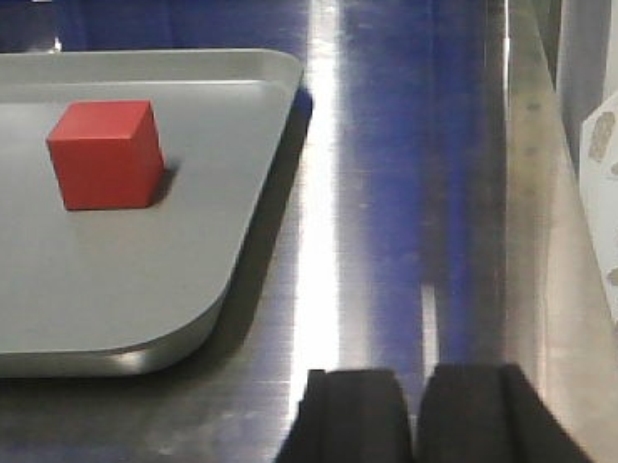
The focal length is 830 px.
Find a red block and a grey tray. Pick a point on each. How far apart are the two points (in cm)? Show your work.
Red block: at (106, 156), depth ≈ 34.7 cm
Grey tray: at (2, 284), depth ≈ 32.7 cm
Offset in the image plane ≈ 6.1 cm
Depth offset = 34.7 − 32.7 = 2.0 cm
Total distance = √(offset in the image plane² + depth offset²) = √(6.1² + 2.0²) = 6.4 cm
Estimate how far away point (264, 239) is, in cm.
35.0
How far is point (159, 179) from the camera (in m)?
0.387
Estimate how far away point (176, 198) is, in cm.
37.4
